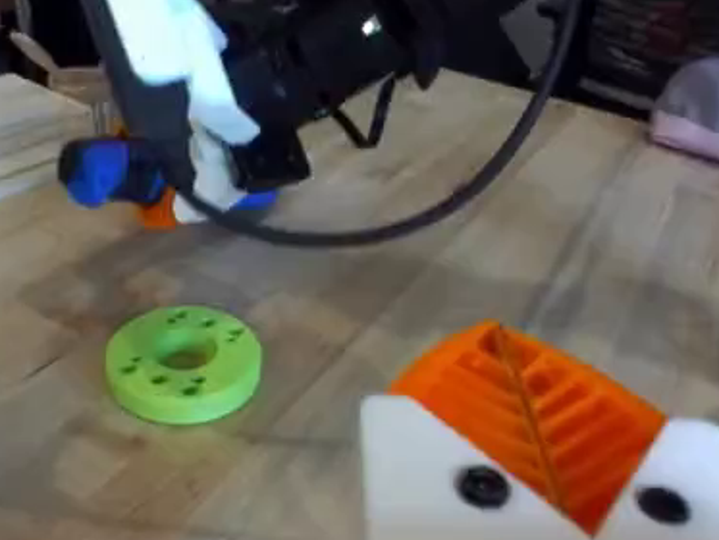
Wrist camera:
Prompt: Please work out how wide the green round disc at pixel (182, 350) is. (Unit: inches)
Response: 3.4 in

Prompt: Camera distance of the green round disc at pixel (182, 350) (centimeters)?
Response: 42.4 cm

